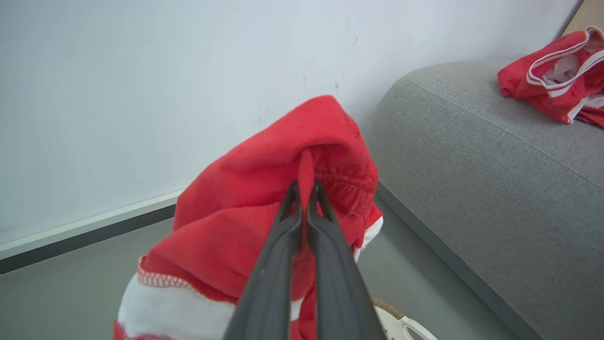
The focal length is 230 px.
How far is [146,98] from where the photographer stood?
13.65 inches

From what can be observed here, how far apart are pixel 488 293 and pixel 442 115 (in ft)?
1.03

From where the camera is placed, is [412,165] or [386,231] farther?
[386,231]

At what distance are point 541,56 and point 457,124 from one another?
0.15 meters

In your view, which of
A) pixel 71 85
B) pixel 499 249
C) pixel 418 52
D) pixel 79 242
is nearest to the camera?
pixel 71 85

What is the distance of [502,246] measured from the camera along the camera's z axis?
0.33m

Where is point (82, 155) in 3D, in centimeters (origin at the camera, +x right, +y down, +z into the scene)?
(-35.3, -4.1, 34.8)

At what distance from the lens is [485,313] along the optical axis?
440mm

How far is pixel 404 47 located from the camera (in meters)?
0.55

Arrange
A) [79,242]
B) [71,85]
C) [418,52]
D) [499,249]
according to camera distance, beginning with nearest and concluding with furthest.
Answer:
[71,85] < [499,249] < [79,242] < [418,52]

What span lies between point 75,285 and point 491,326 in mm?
779

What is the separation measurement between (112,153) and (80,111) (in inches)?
3.18

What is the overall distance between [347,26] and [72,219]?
2.103ft

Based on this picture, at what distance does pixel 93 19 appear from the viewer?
258 millimetres

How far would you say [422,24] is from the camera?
52.9 centimetres

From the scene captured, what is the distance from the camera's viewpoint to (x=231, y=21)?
0.34m

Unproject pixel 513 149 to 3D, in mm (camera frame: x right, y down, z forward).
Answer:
(294, -44, 309)

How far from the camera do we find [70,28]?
0.823ft

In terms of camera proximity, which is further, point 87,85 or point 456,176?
point 456,176

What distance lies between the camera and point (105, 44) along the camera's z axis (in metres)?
0.28

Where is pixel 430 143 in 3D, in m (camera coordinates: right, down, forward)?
(0.219, -0.063, 0.392)

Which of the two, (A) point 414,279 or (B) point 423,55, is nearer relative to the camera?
(A) point 414,279

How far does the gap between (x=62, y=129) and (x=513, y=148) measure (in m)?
0.65
